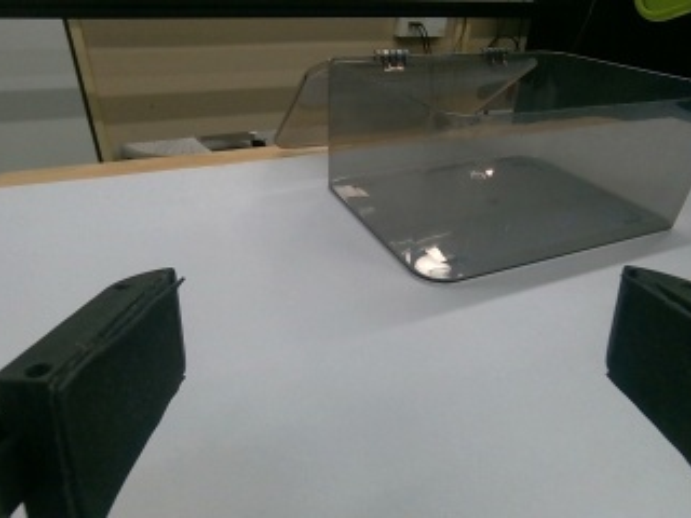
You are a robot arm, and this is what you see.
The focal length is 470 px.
Identify whichever of the point at (x=340, y=277) and the point at (x=169, y=145) lies farther from the camera.
A. the point at (x=340, y=277)
B. the point at (x=169, y=145)
-> B
Tell me the distance from the viewpoint to the point at (x=484, y=67).
A. 40.3 cm
B. 83.2 cm
-> A
Find the depth of the point at (x=309, y=434).
A. 4.1 cm
B. 8.6 cm
C. 38.4 cm
D. 18.2 cm
-> D
Say the depth of the point at (x=93, y=80).
A. 247.2 cm
B. 57.6 cm
C. 27.8 cm
D. 119.3 cm
-> D
What is the distance between the camera and the point at (x=303, y=91)?
A. 38.6 cm
B. 10.8 cm
C. 20.4 cm
-> A
